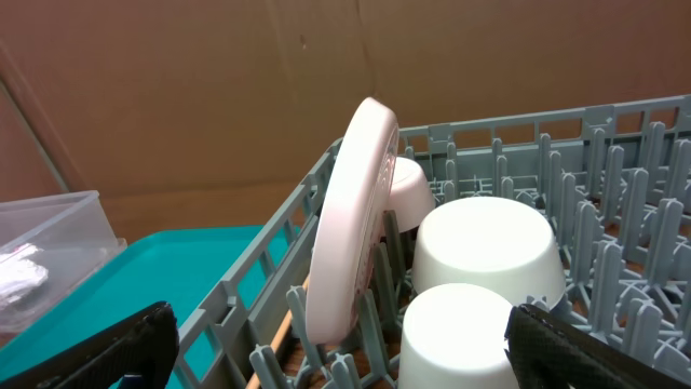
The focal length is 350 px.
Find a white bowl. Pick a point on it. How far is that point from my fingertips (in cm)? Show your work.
Where the fingertips would meet: at (341, 322), depth ≈ 9.5 cm
White bowl: at (486, 246), depth ≈ 24.6 cm
Forward = object depth - fingertip depth = 24.6 - 9.5 = 15.1 cm
Right of the fingertips ≈ 10.2 cm
Down from the fingertips ≈ 0.3 cm
Distance = √(forward² + right² + down²) = √(15.1² + 10.2² + 0.3²) = 18.2 cm
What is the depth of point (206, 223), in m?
0.613
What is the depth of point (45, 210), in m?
0.588
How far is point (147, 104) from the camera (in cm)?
71.1
